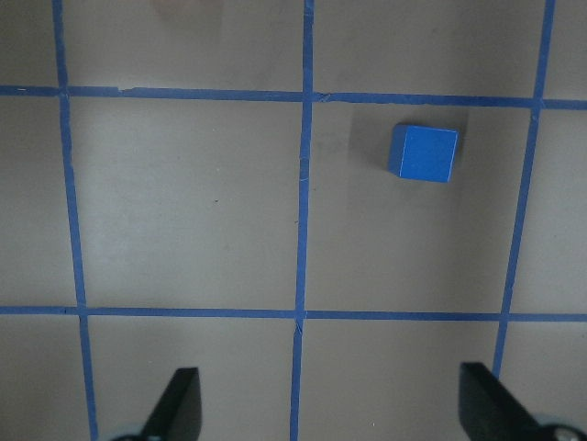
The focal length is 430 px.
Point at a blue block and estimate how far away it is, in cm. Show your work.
Pixel: (423, 151)
Edge pixels: (390, 149), (453, 156)
Size in the image = √((453 - 390)² + (156 - 149)²) = 63 px
Real size ≈ 6.2 cm
Depth = focal length · real size / size in the image = 430 · 6.2 / 63 = 42.3 cm
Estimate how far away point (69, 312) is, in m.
0.484
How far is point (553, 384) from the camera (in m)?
0.520
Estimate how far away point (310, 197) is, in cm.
46.0
